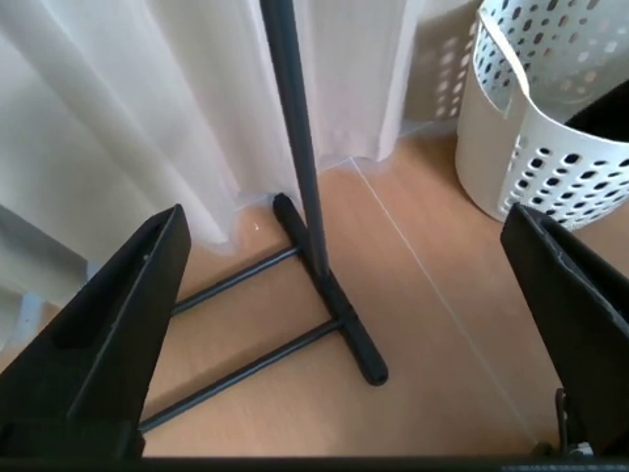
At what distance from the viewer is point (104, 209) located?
2.247 ft

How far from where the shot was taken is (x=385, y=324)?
30.93 inches

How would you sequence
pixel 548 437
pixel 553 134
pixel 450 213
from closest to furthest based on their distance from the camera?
1. pixel 553 134
2. pixel 548 437
3. pixel 450 213

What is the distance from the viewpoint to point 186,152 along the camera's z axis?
652mm

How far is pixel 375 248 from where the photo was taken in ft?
2.807

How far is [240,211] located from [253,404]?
15.03 inches

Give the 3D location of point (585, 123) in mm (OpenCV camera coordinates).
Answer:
(402, -167, 638)

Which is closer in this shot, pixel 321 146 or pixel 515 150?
pixel 515 150

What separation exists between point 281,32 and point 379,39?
0.382 metres

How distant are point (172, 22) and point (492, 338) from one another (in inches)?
27.40

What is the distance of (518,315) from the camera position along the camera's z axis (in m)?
0.772

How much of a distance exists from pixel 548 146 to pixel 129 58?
1.773ft

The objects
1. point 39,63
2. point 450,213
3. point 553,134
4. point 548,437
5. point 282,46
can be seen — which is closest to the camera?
point 282,46

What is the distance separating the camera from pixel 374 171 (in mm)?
936

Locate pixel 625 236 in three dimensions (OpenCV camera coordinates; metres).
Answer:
(0.593, 0.001, 0.817)

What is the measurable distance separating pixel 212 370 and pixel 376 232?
0.405m

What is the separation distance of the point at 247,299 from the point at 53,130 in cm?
42.9

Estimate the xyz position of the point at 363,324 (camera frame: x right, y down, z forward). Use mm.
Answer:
(88, 161, 788)

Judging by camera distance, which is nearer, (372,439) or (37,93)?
(37,93)

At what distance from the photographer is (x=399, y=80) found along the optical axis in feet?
2.369

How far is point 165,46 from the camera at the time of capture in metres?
0.554

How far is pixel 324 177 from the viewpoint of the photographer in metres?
0.940
